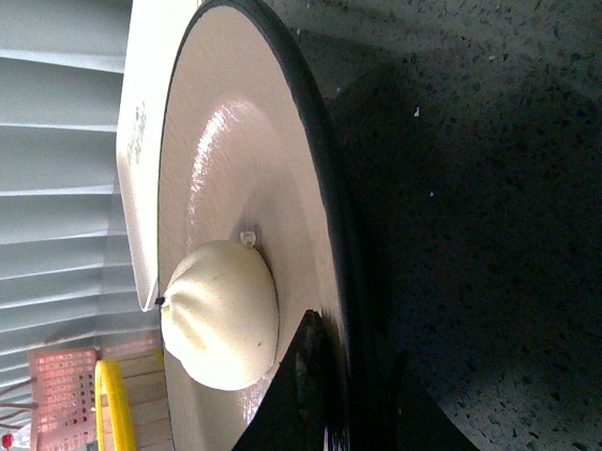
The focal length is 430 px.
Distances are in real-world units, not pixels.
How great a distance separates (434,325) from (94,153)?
70.3 centimetres

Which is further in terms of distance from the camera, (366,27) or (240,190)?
(240,190)

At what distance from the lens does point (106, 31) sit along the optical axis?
0.514 meters

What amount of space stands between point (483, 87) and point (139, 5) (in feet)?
1.438

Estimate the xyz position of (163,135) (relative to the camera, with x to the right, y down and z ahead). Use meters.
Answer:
(-0.077, -0.050, 0.235)

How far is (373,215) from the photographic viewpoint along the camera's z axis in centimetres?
15.7

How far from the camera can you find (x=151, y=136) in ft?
1.490

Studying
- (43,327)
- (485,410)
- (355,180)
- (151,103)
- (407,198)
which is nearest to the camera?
(485,410)

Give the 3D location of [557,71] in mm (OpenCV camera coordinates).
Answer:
(59, -35, 99)

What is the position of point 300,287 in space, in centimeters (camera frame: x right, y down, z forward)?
(0.0, 2.0, 14.0)

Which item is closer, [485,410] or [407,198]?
[485,410]

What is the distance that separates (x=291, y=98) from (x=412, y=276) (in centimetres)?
8.2

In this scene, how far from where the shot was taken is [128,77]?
0.523 metres

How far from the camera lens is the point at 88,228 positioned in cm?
83.6

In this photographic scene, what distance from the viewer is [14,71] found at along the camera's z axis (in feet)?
1.759

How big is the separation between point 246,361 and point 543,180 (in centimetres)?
10.7

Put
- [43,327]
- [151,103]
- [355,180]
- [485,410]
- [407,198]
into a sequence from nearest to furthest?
[485,410] < [407,198] < [355,180] < [151,103] < [43,327]

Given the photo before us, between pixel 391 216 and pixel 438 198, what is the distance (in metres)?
0.021

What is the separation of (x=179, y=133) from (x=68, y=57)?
0.401 meters

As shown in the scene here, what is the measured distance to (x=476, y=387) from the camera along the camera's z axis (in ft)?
0.406

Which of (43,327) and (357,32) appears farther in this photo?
(43,327)

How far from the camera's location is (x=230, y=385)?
152 millimetres

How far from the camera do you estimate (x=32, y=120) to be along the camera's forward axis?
0.571m
